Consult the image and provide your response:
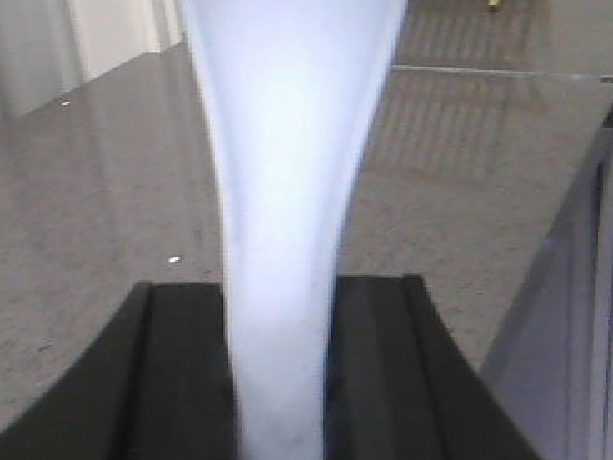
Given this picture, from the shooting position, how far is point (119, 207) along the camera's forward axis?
73.5cm

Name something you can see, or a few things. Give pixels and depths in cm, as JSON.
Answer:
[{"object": "pale blue-white spoon", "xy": [289, 14], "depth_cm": 11.5}]

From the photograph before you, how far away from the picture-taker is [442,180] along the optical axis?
28.50 inches

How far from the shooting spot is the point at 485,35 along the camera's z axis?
1.016 meters

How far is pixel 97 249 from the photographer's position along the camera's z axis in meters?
0.676

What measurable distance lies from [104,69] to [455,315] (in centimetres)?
68.7

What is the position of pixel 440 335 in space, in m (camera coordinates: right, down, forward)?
(0.016, 0.013, 0.103)

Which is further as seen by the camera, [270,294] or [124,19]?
[124,19]

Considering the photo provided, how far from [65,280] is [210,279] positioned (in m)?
0.131

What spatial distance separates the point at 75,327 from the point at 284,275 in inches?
19.96

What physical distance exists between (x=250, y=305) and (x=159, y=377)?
1.5 cm

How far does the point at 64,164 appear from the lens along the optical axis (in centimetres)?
82.6

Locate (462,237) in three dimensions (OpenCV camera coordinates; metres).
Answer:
(0.119, 0.005, 0.642)

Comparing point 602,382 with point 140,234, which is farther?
point 602,382

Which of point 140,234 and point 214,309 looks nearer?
point 214,309

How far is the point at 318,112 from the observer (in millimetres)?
114

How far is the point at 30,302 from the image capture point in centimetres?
61.7

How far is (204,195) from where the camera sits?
73.8 cm
